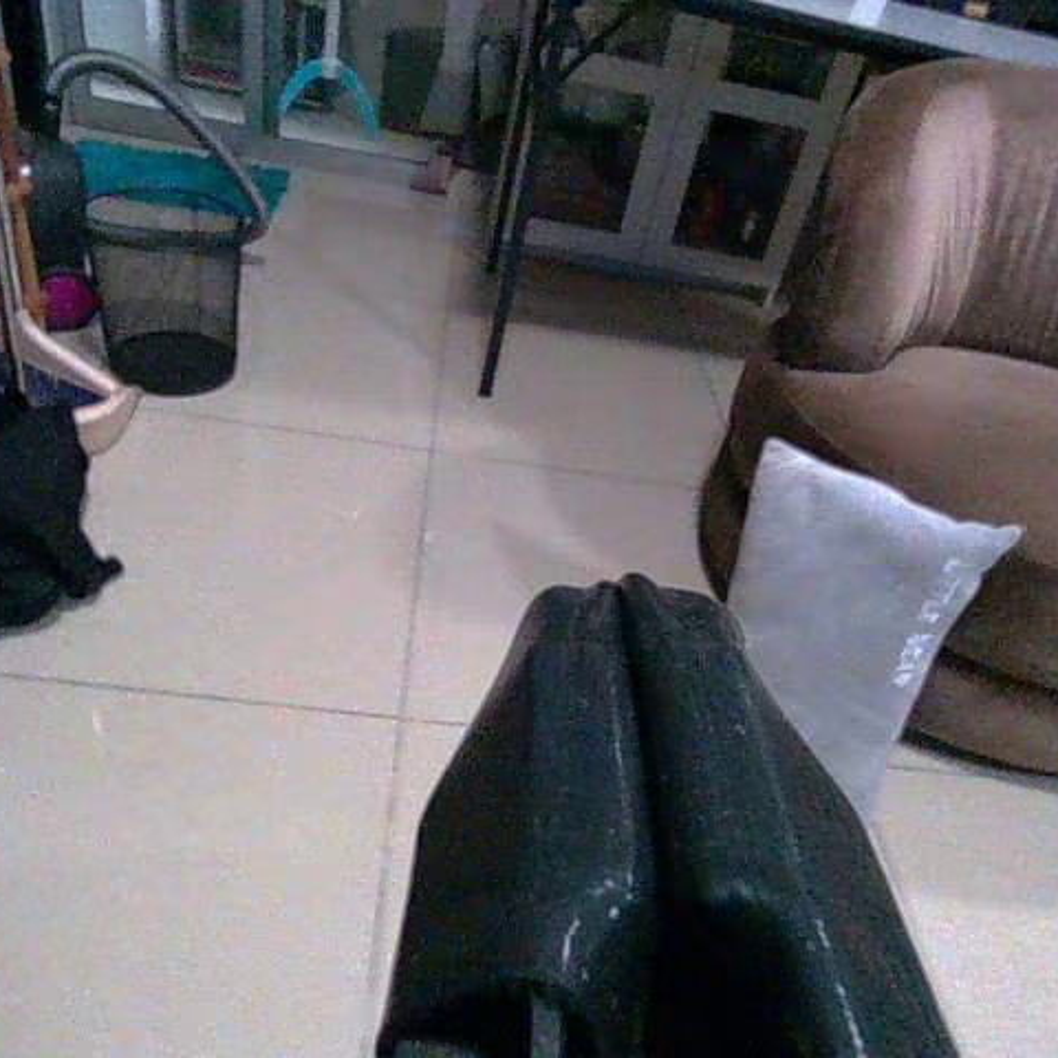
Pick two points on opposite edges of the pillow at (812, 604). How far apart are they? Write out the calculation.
Actual span: about 21.4 cm
Opposite edges: (737, 564), (928, 666)
Apparent span = sqrt((928 - 737)^2 + (666 - 564)^2) = 217 px
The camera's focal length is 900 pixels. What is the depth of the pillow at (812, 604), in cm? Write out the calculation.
Depth = focal length * actual span / apparent span = 900 * 21.4 / 217 = 88.8 cm
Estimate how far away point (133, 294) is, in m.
1.34
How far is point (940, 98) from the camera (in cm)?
110.0
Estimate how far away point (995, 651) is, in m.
0.99
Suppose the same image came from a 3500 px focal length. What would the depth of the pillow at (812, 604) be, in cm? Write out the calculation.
Depth = focal length * actual span / apparent span = 3500 * 21.4 / 217 = 345.2 cm
